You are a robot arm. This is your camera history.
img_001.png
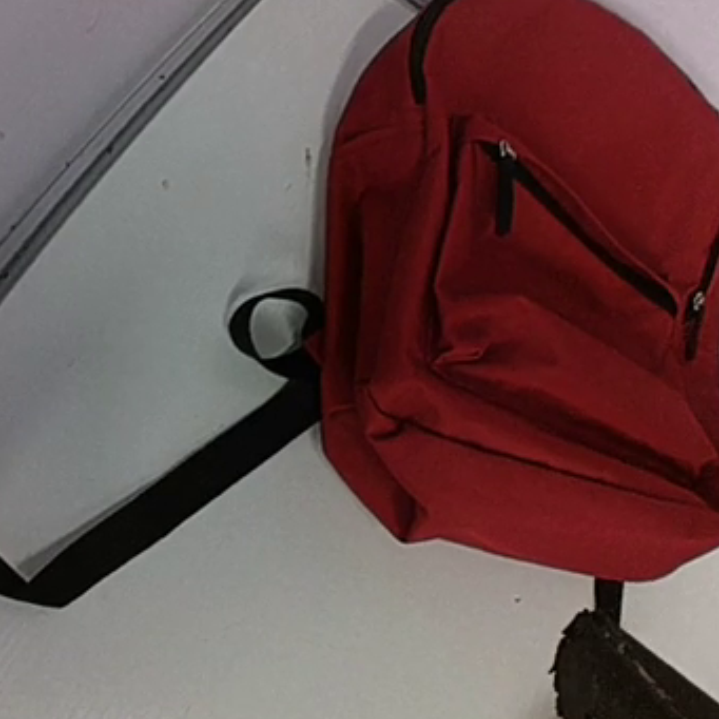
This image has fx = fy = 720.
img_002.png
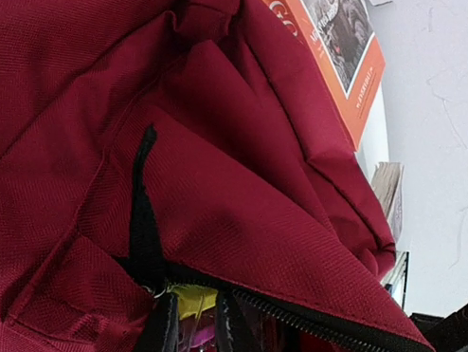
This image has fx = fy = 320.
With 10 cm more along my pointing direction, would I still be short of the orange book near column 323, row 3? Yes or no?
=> yes
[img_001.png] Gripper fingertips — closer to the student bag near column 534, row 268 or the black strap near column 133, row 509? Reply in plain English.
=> Should be the black strap.
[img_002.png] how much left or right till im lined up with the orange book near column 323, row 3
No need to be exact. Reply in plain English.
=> Should be 12 cm right.
